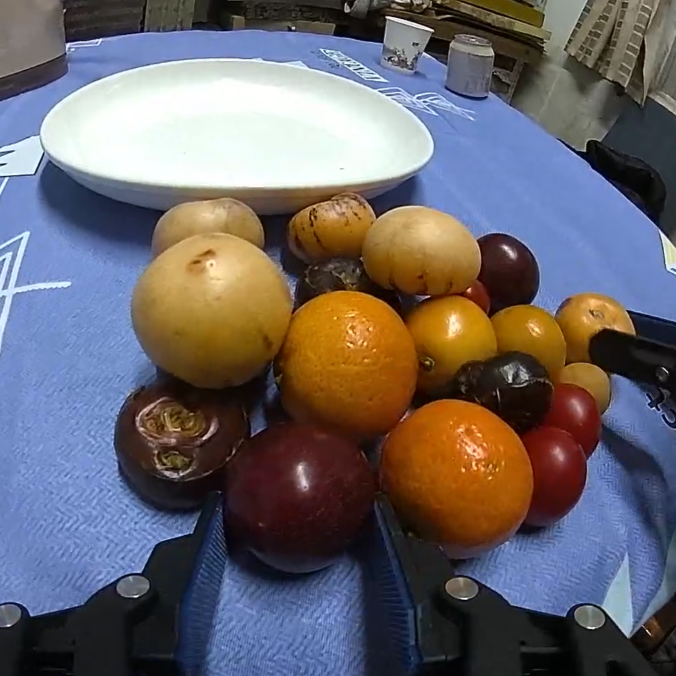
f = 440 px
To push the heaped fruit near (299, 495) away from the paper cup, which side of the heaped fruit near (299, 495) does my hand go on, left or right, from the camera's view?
right
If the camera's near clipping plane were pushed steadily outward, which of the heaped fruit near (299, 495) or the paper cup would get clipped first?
the heaped fruit
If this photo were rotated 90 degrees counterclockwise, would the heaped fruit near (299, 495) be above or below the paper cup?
below
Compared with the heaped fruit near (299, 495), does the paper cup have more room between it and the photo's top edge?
no
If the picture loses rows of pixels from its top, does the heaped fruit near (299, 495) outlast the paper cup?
yes
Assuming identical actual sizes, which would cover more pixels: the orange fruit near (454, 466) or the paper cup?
the orange fruit
